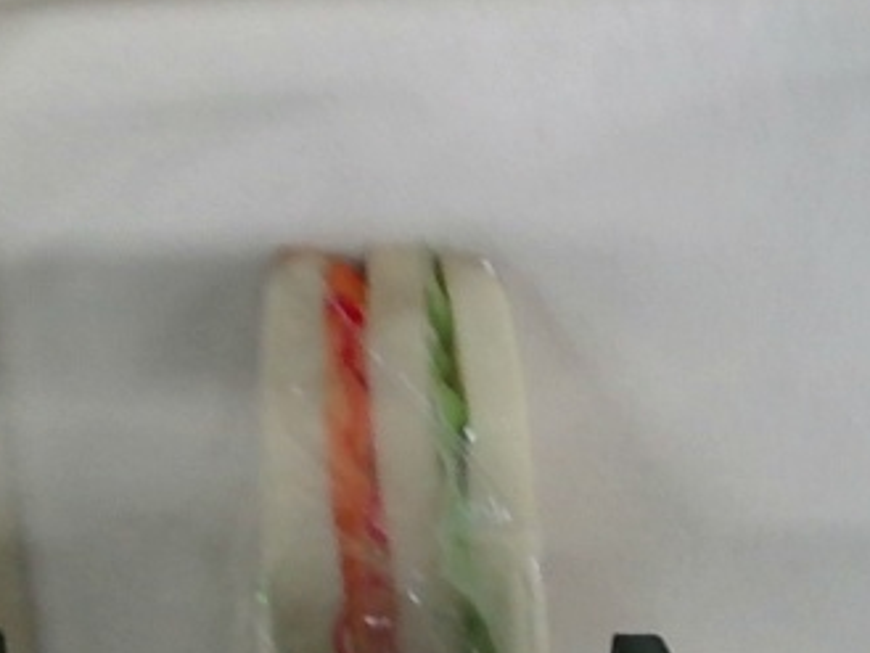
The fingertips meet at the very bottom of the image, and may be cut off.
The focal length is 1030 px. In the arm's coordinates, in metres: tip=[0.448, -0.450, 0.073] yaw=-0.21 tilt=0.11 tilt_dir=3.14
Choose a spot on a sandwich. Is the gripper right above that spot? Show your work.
Sandwich: pixel (400, 598)
Spot straight below the gripper: (323, 631)
Error right in the picture ≈ 0.013 m
Error up in the picture ≈ 0.006 m
Picture right, in the arm's axes = (cos(yaw), sin(yaw)) = (cos(-0.21), sin(-0.21)) = (0.978, -0.208)
Picture up, in the arm's axes = (-sin(yaw), cos(yaw)) = (0.208, 0.978)
Move = error right · picture right + error up · picture up = 0.013 · (0.978, -0.208) + 0.006 · (0.208, 0.978) = (0.014, 0.003) m
New position = tip + move = (0.448, -0.450) + (0.014, 0.003) = (0.462, -0.447) m
Distance to move = √(0.014² + 0.003²) = 0.014 m
Lined up (within 0.02 m)? 0.014 < 0.02, so yes
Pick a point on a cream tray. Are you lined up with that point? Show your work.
Cream tray: pixel (866, 202)
Spot straight below the gripper: (323, 631)
Error right in the picture ≈ 0.103 m
Error up in the picture ≈ 0.066 m
Picture right, in the arm's axes = (cos(yaw), sin(yaw)) = (cos(-0.21), sin(-0.21)) = (0.978, -0.208)
Picture up, in the arm's axes = (-sin(yaw), cos(yaw)) = (0.208, 0.978)
Move = error right · picture right + error up · picture up = 0.103 · (0.978, -0.208) + 0.066 · (0.208, 0.978) = (0.114, 0.043) m
New position = tip + move = (0.448, -0.450) + (0.114, 0.043) = (0.562, -0.407) m
Distance to move = √(0.114² + 0.043²) = 0.122 m
Lined up (within 0.02 m)? 0.122 ≥ 0.02, so no
